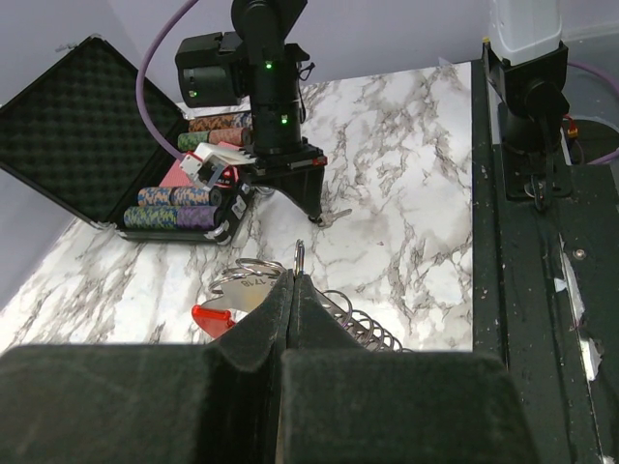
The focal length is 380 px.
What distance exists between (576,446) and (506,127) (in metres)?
0.38

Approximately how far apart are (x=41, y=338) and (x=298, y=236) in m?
0.41

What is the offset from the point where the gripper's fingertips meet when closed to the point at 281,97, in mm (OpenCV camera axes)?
(-26, -166, 251)

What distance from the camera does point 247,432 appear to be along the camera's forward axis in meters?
0.06

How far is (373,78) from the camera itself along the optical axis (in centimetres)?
72.9

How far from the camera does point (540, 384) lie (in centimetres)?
33.4

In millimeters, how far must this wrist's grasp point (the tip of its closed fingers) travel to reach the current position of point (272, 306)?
41

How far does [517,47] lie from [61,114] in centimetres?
64.3

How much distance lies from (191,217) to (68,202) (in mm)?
203

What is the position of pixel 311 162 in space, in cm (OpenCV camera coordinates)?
(0.0, -8.8, 45.1)

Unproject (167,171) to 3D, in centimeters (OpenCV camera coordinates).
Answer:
(-26.4, -11.9, 69.0)

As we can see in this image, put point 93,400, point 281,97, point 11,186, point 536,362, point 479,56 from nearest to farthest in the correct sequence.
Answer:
point 93,400
point 536,362
point 281,97
point 11,186
point 479,56

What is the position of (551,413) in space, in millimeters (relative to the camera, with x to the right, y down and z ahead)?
(204, 150, 318)

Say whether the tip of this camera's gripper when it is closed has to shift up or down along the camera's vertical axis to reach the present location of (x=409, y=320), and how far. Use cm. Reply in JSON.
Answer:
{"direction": "down", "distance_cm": 7.1}

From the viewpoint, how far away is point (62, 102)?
0.60 m

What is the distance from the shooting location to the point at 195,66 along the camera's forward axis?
1.283 ft

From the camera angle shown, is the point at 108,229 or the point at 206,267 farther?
the point at 108,229

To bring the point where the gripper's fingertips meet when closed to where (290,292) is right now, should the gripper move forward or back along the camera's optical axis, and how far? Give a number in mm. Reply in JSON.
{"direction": "back", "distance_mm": 25}

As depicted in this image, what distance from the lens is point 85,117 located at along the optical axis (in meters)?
0.62

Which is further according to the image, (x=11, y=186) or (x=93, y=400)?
(x=11, y=186)

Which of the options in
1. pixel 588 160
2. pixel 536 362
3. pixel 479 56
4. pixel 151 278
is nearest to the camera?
pixel 536 362

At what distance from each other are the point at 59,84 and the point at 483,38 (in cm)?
73.7

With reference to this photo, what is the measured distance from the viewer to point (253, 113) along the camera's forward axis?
0.42 meters

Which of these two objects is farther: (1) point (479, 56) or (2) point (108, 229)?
(1) point (479, 56)

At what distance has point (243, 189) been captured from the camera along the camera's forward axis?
57.1cm

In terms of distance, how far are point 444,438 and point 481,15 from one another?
81.1cm

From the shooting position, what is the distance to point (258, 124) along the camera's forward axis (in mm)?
423
